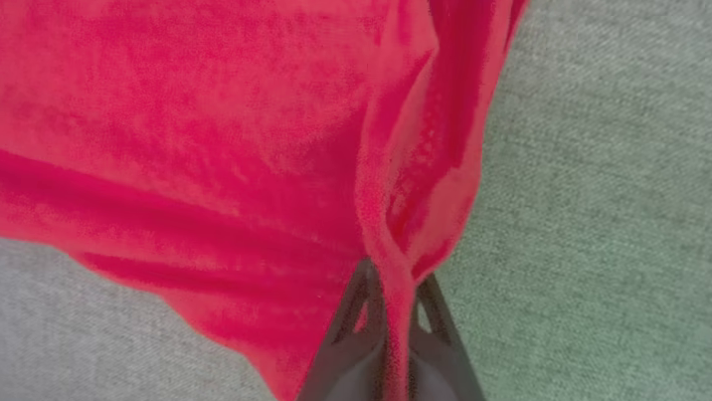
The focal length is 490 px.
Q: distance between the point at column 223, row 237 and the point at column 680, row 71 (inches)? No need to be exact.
4 inches
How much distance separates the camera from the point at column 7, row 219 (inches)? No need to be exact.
5 inches
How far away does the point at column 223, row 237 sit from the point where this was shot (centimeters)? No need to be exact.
12 centimeters
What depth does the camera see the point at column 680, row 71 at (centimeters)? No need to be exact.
9 centimeters
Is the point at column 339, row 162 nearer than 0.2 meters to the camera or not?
yes
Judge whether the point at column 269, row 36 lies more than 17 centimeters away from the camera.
no
